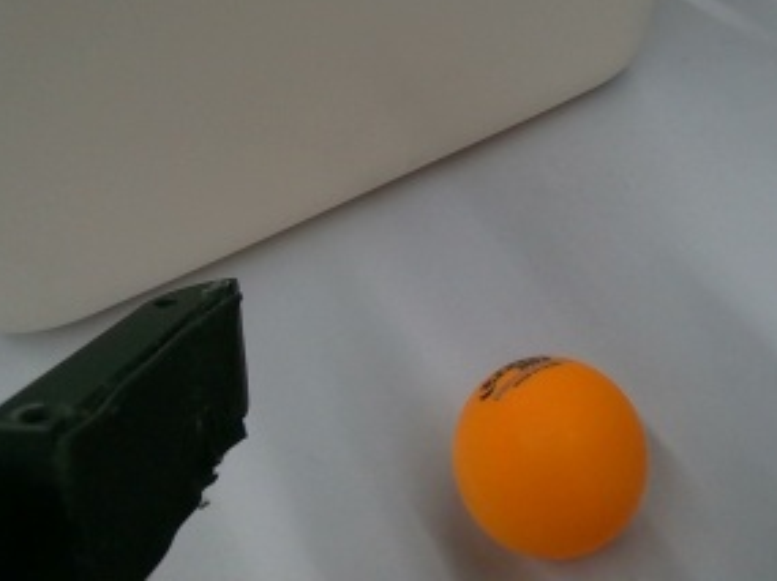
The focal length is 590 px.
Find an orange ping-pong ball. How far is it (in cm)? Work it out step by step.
Position in the image: (552, 459)
Endpoints: (453, 459), (647, 459)
Size in pixels = 647 − 453 = 194 px
True size ≈ 3.8 cm
Depth = focal length × true size ÷ size in pixels = 590 × 3.8 ÷ 194 = 11.6 cm
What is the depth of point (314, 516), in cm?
13.5
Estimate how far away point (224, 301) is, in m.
0.071
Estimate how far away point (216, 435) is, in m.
0.069
